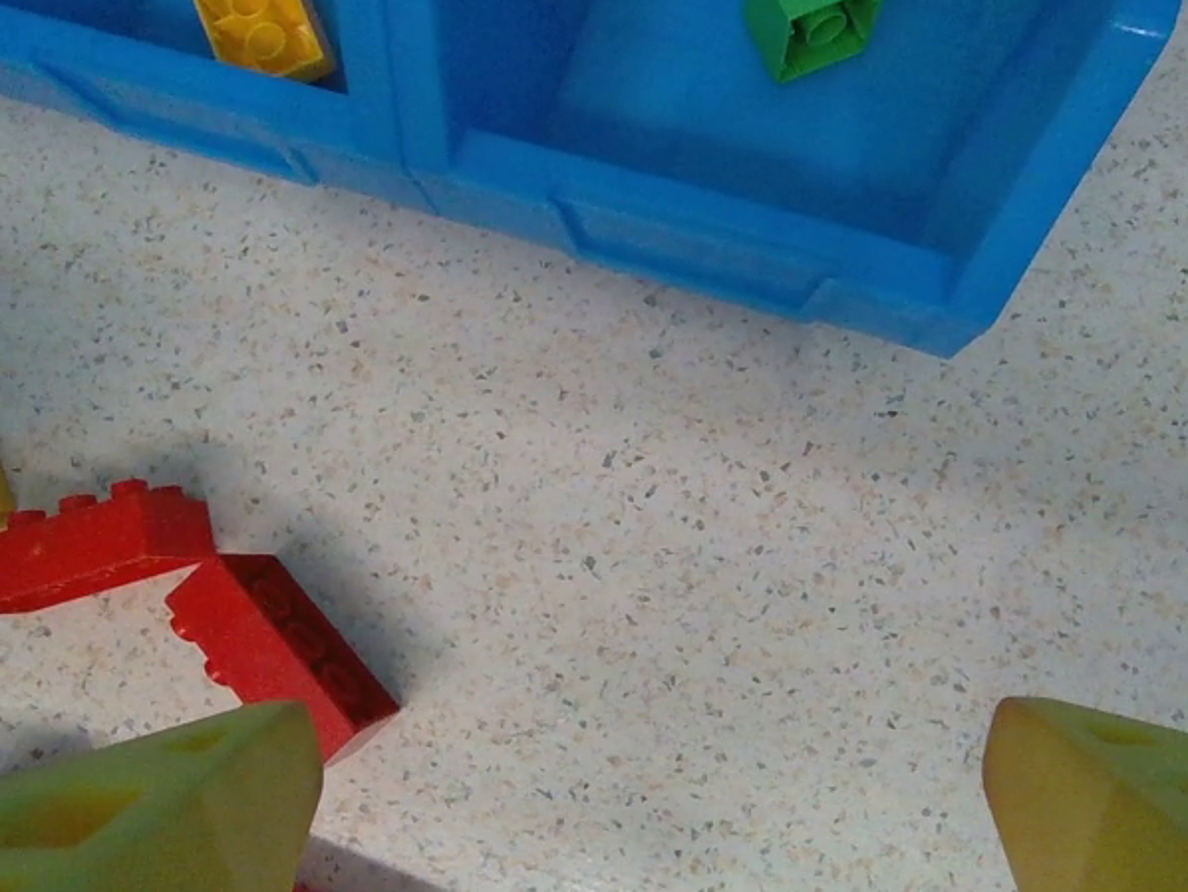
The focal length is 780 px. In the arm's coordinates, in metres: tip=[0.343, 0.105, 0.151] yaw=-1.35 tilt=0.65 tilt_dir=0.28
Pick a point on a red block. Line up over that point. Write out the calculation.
Red block: at (94, 547)
Going straight down, the gripper lands at: (670, 655)
Offset right in the picture ≈ -0.159 m
Offset up in the picture ≈ 0.033 m
Picture right, in the arm's axes = (cos(yaw), sin(yaw)) = (cos(-1.35), sin(-1.35)) = (0.219, -0.976)
Picture up, in the arm's axes = (-sin(yaw), cos(yaw)) = (0.976, 0.219)
Move = offset right × picture right + offset up × picture up = -0.159 × (0.219, -0.976) + 0.033 × (0.976, 0.219) = (-0.003, 0.162) m
New position = tip + move = (0.343, 0.105) + (-0.003, 0.162) = (0.340, 0.267) m
Distance to move = √((-0.003)² + 0.162²) = 0.162 m
Lined up to begin with (within 0.02 m)? 0.162 ≥ 0.02, so no
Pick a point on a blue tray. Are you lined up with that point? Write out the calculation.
Blue tray: at (593, 114)
Going straight down, the gripper lands at: (670, 655)
Offset right in the picture ≈ -0.022 m
Offset up in the picture ≈ 0.172 m
Picture right, in the arm's axes = (cos(yaw), sin(yaw)) = (cos(-1.35), sin(-1.35)) = (0.219, -0.976)
Picture up, in the arm's axes = (-sin(yaw), cos(yaw)) = (0.976, 0.219)
Move = offset right × picture right + offset up × picture up = -0.022 × (0.219, -0.976) + 0.172 × (0.976, 0.219) = (0.163, 0.059) m
New position = tip + move = (0.343, 0.105) + (0.163, 0.059) = (0.506, 0.164) m
Distance to move = √(0.163² + 0.059²) = 0.173 m
Lined up (within 0.02 m)? 0.173 ≥ 0.02, so no
